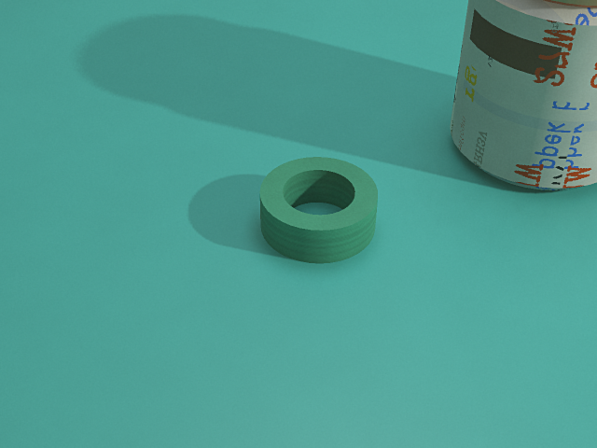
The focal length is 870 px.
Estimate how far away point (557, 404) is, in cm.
31.8
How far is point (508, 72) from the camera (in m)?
0.38
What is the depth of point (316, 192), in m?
0.40
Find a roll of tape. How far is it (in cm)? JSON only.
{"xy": [318, 231], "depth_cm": 36.2}
